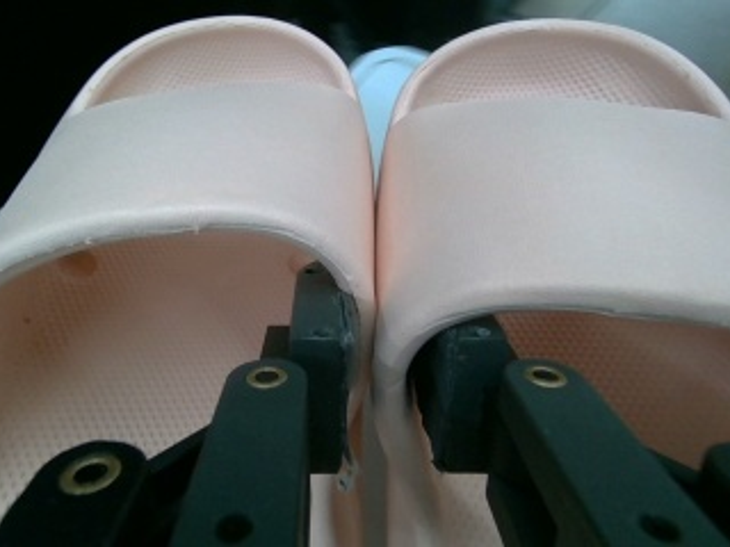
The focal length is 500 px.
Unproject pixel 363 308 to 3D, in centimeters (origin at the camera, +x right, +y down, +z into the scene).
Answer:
(0.0, 0.6, 8.9)

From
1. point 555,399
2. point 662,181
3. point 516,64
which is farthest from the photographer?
point 516,64

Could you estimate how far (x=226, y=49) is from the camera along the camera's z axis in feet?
0.543

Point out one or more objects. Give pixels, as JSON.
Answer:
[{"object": "pink slippers", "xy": [368, 215]}]

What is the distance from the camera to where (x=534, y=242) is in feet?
0.256

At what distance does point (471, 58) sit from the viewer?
15.2 centimetres

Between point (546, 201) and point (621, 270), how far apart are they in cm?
1.7

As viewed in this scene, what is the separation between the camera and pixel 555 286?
0.072m

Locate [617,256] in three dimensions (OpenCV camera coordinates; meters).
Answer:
(0.037, -0.003, 0.075)

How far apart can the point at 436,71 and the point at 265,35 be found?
2.39 inches

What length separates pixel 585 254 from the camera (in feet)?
0.246

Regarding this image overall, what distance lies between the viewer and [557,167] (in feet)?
0.292

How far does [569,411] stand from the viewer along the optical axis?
0.063 meters

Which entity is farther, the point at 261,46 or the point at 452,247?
the point at 261,46

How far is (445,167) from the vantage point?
0.324ft

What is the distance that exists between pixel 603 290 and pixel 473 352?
20mm

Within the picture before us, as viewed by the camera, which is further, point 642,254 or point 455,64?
point 455,64
